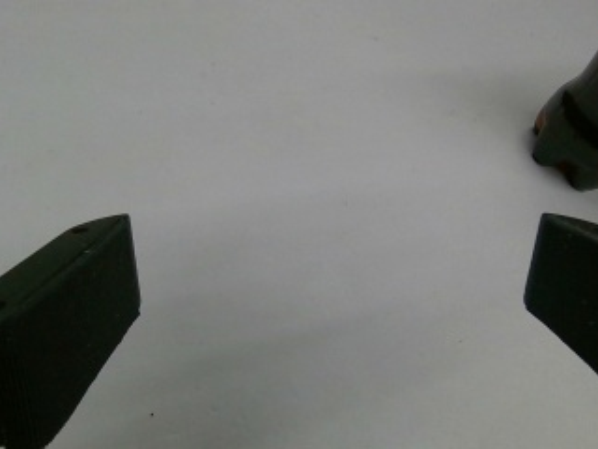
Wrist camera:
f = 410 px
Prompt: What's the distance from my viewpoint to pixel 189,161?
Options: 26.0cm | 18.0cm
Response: 18.0cm

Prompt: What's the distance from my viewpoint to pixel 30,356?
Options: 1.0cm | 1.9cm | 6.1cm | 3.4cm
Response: 6.1cm

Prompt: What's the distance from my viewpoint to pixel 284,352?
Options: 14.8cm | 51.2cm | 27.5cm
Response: 14.8cm

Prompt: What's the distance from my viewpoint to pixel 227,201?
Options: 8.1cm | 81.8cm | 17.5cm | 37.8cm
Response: 17.5cm

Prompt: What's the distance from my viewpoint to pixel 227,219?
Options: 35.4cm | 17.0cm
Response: 17.0cm

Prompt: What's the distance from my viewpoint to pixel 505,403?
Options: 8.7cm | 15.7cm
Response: 15.7cm

